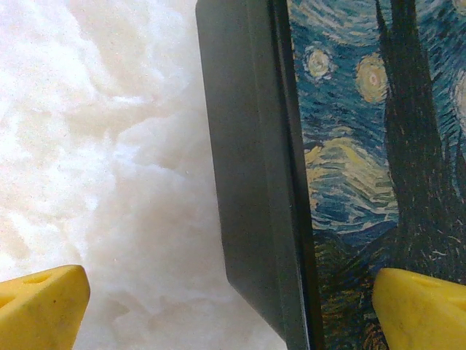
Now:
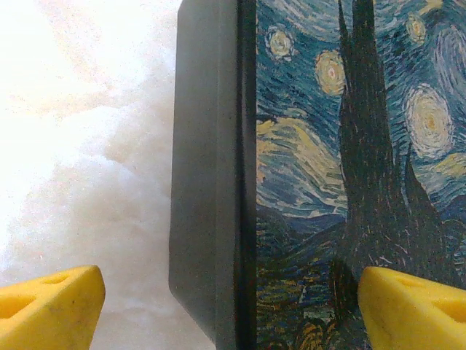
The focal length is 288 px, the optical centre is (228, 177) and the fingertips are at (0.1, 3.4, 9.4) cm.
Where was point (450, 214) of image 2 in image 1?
out of view
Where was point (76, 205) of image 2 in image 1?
[139, 212]
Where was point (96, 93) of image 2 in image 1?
[144, 105]
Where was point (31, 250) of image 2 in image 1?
[107, 255]
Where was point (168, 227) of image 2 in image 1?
[219, 224]
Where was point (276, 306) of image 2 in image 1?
[339, 315]
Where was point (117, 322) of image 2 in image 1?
[183, 311]
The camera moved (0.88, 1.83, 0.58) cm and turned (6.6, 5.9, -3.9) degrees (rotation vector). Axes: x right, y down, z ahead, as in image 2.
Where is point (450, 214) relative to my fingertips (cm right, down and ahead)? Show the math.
Same point in image 1: out of view, so can't triangulate
Estimated depth ~ 11.6 cm
Right of the camera ~ 9.1 cm
Down from the camera ~ 1.5 cm
Offset = (right, down, depth) - fingertips = (9.1, 1.5, 11.6) - (0.1, 3.4, 9.4) = (9.0, -1.9, 2.2) cm
Between the fingers? no
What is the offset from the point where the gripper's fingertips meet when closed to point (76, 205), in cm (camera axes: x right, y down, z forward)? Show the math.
Same point in image 1: (139, 212)
Lens distortion: small
Without the rotation = (139, 212) rotated by (-6.6, -5.9, 3.9) degrees = (100, 241)
Disparity in y = 241 - 205 = 36 px
Pixels from centre = 241 - 177 = 64 px
Depth = (focal length * move down - pixels from centre * move ahead) / disparity = (288 * 1.83 - 64 * 0.58) / 36 = (527.04 - 37.12) / 36 = 489.92 / 36 = 13.6 cm
Right of the camera = (x - centre x) * depth / focal length = (76 - 228) * 13.6 / 288 = -7.2 cm
Down from the camera = (y - centre y) * depth / focal length = (205 - 177) * 13.6 / 288 = 1.3 cm
Offset = (right, down, depth) - fingertips = (-7.2, 1.3, 13.6) - (0.1, 3.4, 9.4) = (-7.3, -2.1, 4.2) cm
Between the fingers? no
